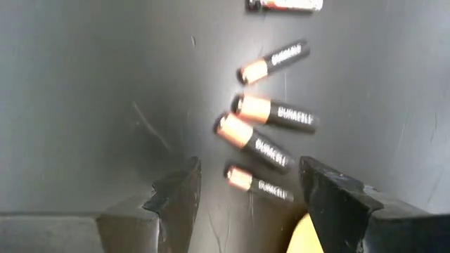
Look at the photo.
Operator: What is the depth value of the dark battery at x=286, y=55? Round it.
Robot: 5 in
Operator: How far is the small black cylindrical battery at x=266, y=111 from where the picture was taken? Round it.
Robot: 5 in
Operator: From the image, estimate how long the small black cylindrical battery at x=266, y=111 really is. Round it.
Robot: 2 in
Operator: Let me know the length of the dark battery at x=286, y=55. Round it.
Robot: 2 in
